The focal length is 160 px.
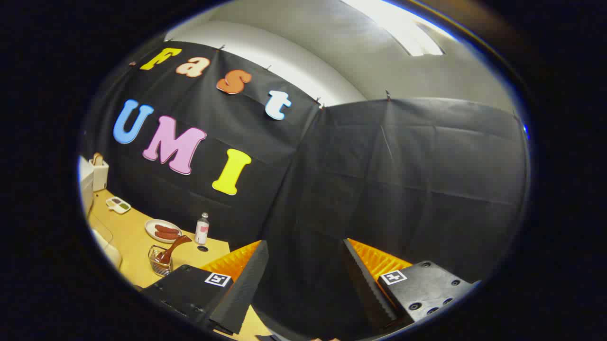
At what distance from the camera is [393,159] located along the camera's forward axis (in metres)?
0.639

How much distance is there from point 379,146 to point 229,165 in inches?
34.02

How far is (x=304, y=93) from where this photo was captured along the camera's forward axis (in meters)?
1.122

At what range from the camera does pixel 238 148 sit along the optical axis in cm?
86.9

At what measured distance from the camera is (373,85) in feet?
4.866

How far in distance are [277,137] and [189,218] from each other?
0.844m

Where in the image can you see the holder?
[160, 261]

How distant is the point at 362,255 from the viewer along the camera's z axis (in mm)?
102

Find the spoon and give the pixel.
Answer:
(173, 246)

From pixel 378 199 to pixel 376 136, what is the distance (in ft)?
1.281

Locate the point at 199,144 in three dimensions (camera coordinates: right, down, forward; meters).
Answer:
(-0.609, -0.203, 0.724)

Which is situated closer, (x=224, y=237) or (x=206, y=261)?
(x=206, y=261)

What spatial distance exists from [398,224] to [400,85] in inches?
71.06

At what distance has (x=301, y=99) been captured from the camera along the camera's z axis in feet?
3.642

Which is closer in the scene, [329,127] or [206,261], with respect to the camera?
[206,261]

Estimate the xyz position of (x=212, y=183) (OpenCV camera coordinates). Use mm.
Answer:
(-541, 63, 787)

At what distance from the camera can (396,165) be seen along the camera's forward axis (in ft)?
2.040

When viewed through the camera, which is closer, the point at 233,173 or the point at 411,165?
the point at 411,165

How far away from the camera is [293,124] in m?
1.083
